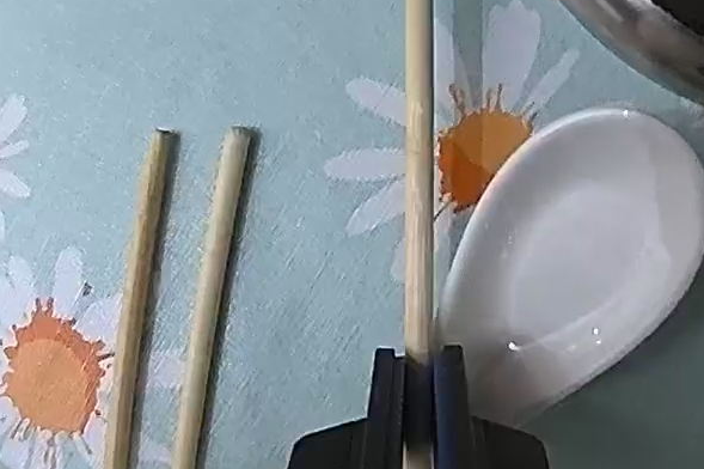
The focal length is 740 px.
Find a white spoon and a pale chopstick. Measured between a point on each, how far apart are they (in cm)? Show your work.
White spoon: pixel (588, 232), depth ≈ 11.7 cm
Pale chopstick: pixel (136, 292), depth ≈ 14.3 cm
Gap in the image plane ≈ 8.7 cm
Depth gap = 14.3 − 11.7 = 2.6 cm
Total distance = √(gap in the image plane² + depth gap²) = √(8.7² + 2.6²) = 9.1 cm
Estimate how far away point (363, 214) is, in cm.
14.0
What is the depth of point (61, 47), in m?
0.151
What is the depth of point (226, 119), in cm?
14.5
